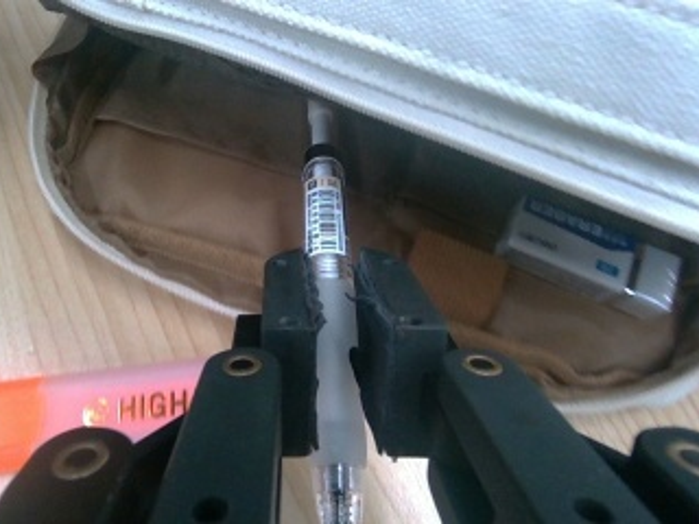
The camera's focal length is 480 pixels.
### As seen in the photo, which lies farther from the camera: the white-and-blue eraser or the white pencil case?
the white-and-blue eraser

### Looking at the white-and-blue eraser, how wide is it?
~1.9 cm

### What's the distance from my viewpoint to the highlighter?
~12.4 cm

